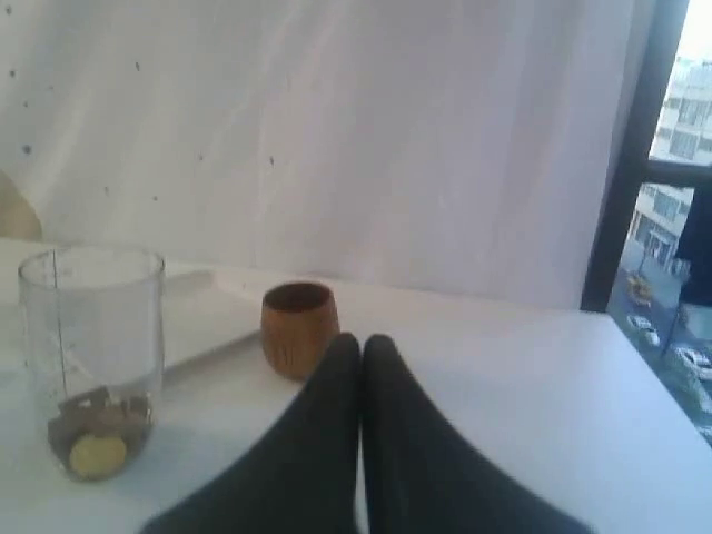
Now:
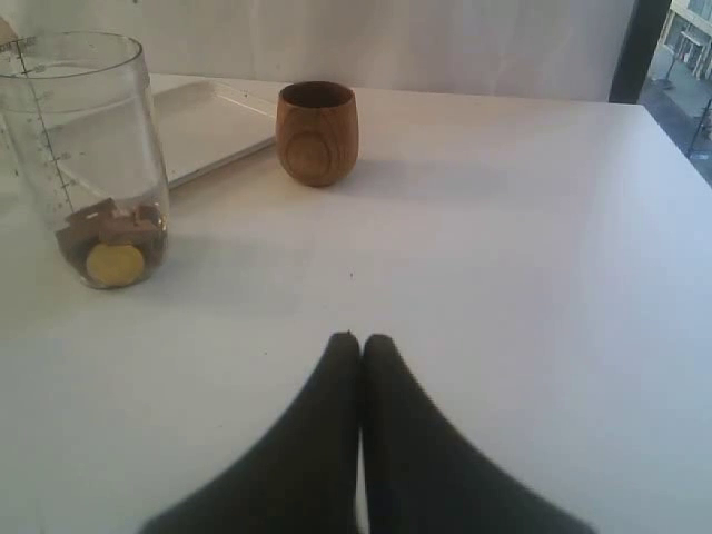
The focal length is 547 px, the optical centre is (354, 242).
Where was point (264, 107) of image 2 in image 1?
[259, 297]
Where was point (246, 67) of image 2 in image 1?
[247, 258]
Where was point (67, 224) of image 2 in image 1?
[59, 412]
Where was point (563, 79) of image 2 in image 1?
[534, 288]
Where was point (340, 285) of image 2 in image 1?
hidden
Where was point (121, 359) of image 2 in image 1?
out of view
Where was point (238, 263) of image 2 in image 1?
[217, 458]
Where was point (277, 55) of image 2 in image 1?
[277, 250]
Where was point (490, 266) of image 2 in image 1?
hidden
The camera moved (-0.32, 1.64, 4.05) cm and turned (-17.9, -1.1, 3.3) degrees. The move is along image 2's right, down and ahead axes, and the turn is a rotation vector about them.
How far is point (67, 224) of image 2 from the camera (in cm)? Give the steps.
Match in image 1: (59, 412)
Lens distortion: small
With the camera's turn undone = (59, 412) rotated by (17.9, 1.1, -3.3) degrees = (91, 250)
Shift in y = 250 - 224 = 26 px
Pixels from centre = 250 - 242 = 8 px
Depth = (focal length * move down - pixels from centre * move ahead) / shift = (547 * 1.64 - 8 * 4.05) / 26 = (897.08 - 32.4) / 26 = 864.68 / 26 = 33.3 cm
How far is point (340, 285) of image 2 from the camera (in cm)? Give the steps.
Match in image 1: hidden, so can't triangulate
Estimated depth: about 38.7 cm
